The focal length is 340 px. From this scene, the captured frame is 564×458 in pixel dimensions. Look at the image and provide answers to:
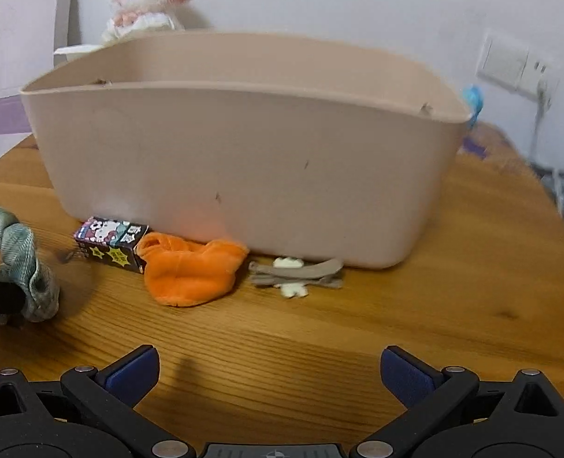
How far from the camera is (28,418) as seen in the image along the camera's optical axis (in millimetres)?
51

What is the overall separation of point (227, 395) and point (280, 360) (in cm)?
3.5

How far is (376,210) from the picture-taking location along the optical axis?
19.1cm

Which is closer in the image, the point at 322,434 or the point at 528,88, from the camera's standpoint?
the point at 322,434

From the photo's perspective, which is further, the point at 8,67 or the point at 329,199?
the point at 8,67

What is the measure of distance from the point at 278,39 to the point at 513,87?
1.575ft

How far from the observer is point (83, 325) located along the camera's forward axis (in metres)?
0.18

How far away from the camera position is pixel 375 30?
1.697ft

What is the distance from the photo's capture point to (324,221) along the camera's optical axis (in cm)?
20.0

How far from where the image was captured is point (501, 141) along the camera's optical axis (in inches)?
19.66

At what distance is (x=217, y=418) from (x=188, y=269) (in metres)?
0.09

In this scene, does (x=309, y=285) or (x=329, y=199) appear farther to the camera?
(x=309, y=285)

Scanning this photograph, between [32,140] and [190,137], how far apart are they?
382 millimetres

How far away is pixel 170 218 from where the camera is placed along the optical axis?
214mm

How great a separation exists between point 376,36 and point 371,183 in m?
0.48

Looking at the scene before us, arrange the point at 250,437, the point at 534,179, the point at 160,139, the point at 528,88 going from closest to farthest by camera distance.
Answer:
the point at 250,437 → the point at 160,139 → the point at 534,179 → the point at 528,88

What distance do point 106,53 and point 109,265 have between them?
21.3cm

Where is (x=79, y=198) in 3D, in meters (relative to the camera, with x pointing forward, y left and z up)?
(0.219, 0.144, 0.026)

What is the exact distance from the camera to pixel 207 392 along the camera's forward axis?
6.34 inches

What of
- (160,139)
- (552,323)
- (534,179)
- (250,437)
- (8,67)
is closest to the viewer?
(250,437)

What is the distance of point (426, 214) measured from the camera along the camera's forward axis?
0.20 metres

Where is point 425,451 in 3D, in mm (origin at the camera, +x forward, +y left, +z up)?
(51, -27, -40)

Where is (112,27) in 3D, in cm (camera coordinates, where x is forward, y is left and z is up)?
(46.1, 27.5, 34.7)
